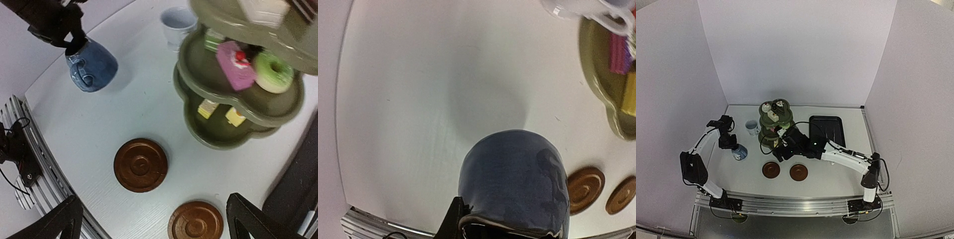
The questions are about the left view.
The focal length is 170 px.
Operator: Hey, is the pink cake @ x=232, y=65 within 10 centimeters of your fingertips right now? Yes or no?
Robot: no
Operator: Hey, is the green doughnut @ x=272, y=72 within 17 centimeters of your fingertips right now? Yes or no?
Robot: no
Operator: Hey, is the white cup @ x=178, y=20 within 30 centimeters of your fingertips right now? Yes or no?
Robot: no
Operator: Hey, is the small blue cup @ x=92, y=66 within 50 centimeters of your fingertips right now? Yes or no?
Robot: yes
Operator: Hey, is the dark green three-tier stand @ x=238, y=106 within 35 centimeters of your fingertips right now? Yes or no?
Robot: yes
